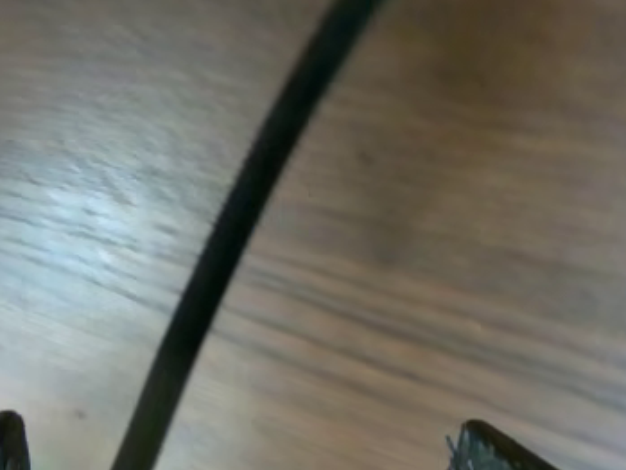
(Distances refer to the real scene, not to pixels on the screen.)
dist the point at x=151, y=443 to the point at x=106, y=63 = 13 centimetres
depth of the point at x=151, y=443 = 19 centimetres
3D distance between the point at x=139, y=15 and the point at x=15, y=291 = 11 centimetres
